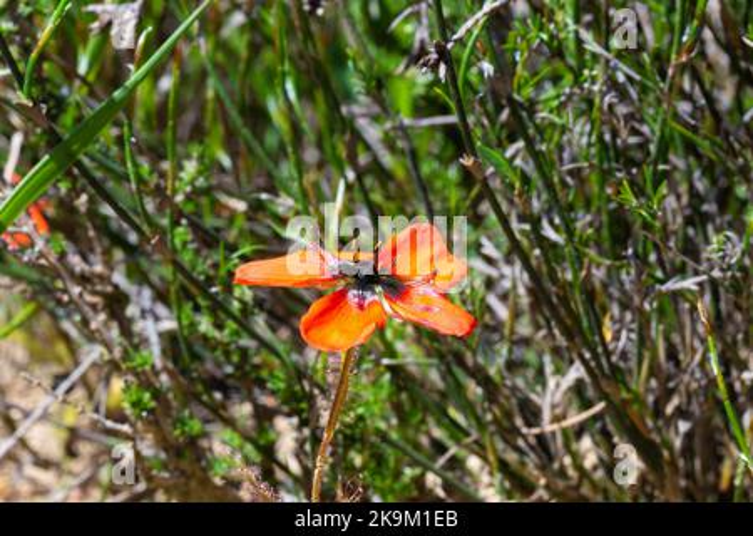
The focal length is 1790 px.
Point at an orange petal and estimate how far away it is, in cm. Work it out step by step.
Pixel: (290, 270)
Endpoints: (235, 277), (332, 267)
Apparent size = sqrt((332 - 235)^2 + (277 - 267)^2) = 98 px
Actual size: about 2.0 cm
Depth = focal length * actual size / apparent size = 1790 * 2.0 / 98 = 36.5 cm
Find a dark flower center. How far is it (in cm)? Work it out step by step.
Pixel: (368, 282)
Endpoints: (340, 272), (400, 292)
Apparent size = sqrt((400 - 340)^2 + (292 - 272)^2) = 63 px
Actual size: about 1.3 cm
Depth = focal length * actual size / apparent size = 1790 * 1.3 / 63 = 36.9 cm
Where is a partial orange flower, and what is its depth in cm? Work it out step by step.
Pixel: (370, 287)
Endpoints: (236, 283), (464, 277)
Apparent size = sqrt((464 - 236)^2 + (283 - 277)^2) = 228 px
Actual size: about 4.8 cm
Depth = focal length * actual size / apparent size = 1790 * 4.8 / 228 = 37.7 cm
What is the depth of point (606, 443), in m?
0.485
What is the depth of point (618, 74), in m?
0.440
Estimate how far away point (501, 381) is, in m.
0.486
